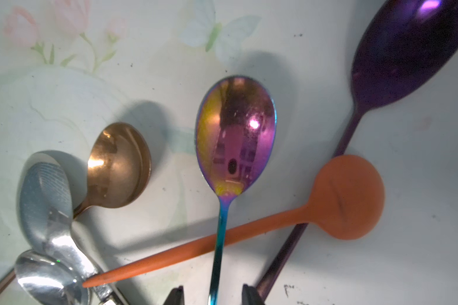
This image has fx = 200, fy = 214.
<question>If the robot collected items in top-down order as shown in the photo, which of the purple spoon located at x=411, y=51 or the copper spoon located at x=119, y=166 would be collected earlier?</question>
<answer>The purple spoon.</answer>
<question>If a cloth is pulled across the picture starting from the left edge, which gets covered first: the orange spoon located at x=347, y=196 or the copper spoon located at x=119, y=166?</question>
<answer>The copper spoon.</answer>
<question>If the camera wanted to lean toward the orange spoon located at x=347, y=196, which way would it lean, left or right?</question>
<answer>Right.</answer>
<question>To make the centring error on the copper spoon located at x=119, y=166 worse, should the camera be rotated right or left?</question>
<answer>Right.</answer>
